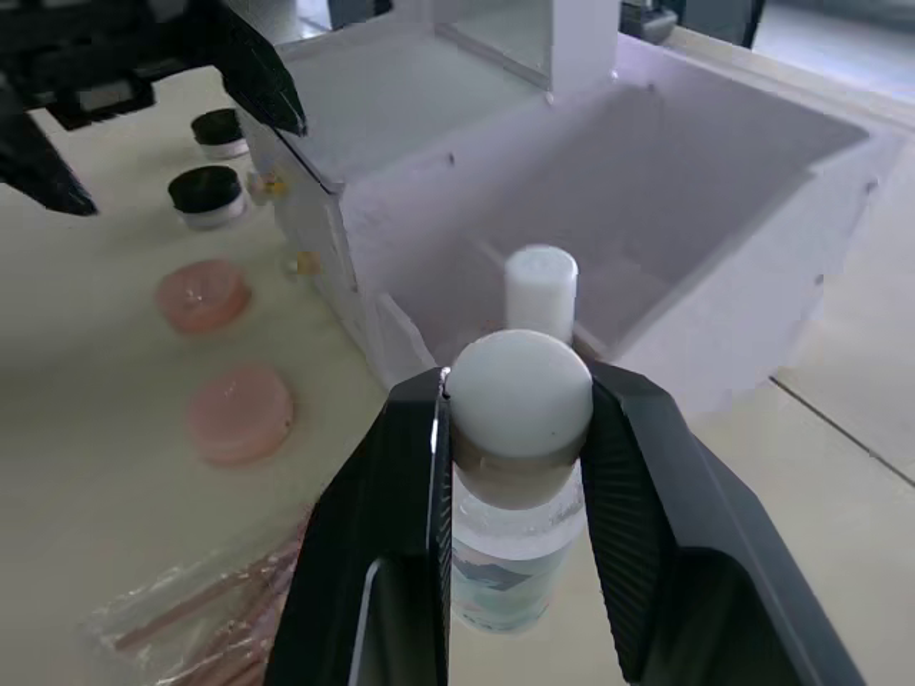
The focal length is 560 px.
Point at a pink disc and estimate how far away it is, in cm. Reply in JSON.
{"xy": [239, 415], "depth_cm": 28.5}
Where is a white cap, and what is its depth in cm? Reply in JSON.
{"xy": [541, 272], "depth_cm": 18.2}
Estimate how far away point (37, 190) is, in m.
0.18
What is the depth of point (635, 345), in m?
0.19
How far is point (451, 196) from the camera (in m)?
0.25
